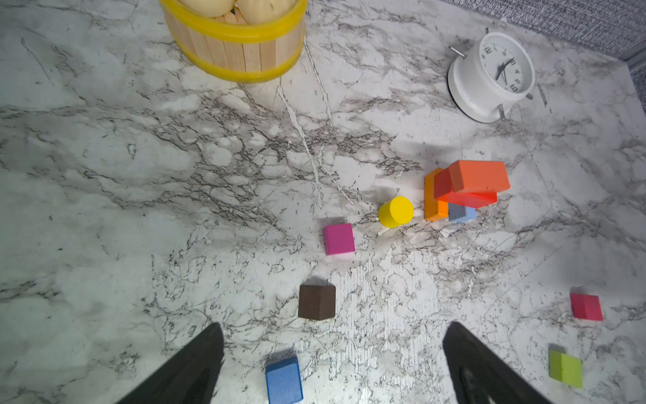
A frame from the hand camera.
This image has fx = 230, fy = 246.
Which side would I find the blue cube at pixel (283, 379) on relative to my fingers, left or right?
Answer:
left
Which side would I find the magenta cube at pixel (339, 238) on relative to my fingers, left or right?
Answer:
right
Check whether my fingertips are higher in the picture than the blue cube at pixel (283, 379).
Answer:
yes
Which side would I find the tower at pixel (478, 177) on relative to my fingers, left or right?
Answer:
right
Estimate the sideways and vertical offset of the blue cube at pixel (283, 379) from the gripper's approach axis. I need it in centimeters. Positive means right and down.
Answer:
(-4.3, 13.2)
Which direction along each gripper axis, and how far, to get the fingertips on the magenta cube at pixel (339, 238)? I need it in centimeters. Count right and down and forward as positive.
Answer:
(1.0, 5.1, 14.4)
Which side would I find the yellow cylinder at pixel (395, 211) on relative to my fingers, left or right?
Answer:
right
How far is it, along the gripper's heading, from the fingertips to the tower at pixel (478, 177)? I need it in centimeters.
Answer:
15.9
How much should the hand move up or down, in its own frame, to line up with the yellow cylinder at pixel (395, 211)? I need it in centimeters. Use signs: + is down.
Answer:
2.9
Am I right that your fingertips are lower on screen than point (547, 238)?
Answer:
yes
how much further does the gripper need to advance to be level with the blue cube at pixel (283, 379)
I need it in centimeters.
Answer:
5.5
